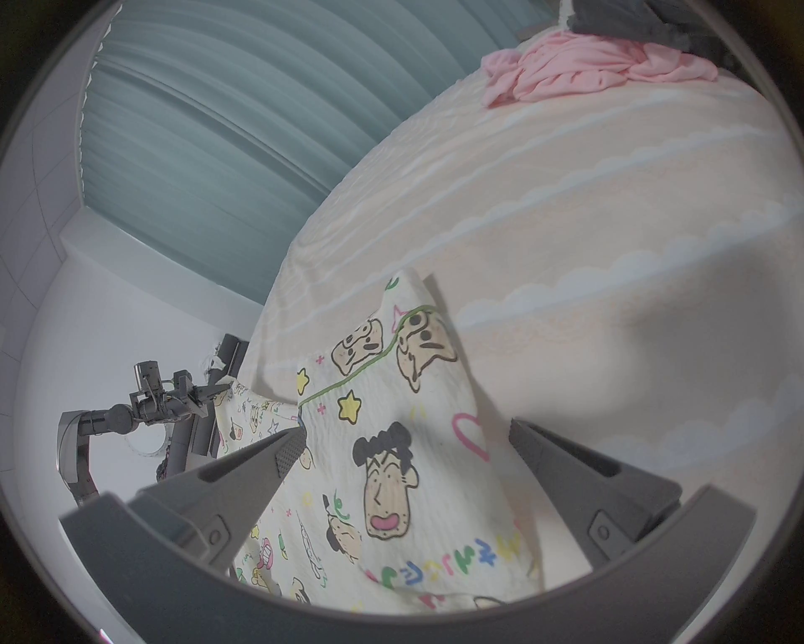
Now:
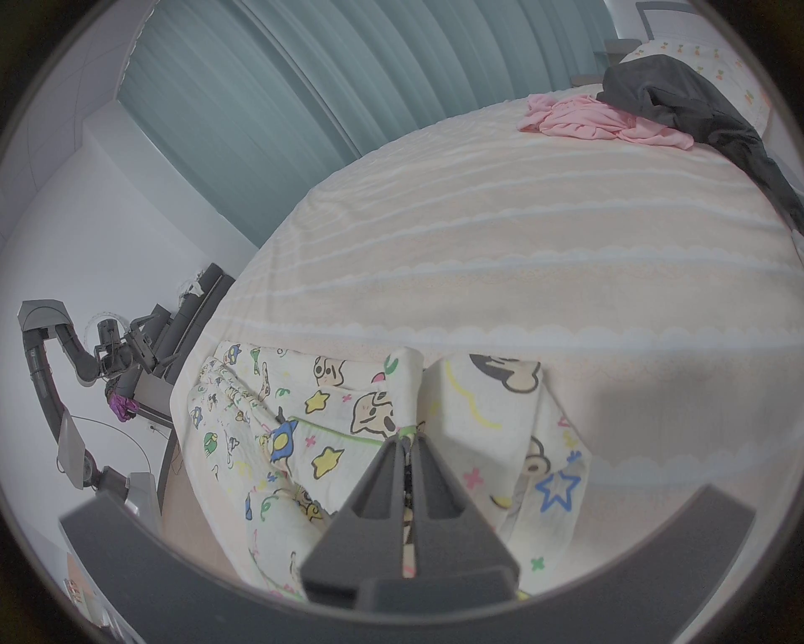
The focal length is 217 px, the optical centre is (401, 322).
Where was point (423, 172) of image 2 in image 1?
[380, 210]
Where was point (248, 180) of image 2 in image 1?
[233, 247]
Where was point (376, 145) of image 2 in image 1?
[339, 175]
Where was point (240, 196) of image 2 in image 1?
[231, 263]
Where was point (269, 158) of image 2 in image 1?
[244, 221]
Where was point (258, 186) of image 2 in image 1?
[245, 250]
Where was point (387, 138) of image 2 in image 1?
[348, 165]
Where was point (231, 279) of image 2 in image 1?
[247, 343]
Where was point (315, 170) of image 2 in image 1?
[292, 219]
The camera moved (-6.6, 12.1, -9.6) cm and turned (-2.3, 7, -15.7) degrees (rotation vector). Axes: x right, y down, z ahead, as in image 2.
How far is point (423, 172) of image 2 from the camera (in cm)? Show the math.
Same point in image 1: (380, 210)
Lens distortion: too large to triangulate
Estimated depth: about 40.1 cm
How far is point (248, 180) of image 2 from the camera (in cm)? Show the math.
Same point in image 1: (233, 247)
Lens distortion: too large to triangulate
Estimated depth: about 136.6 cm
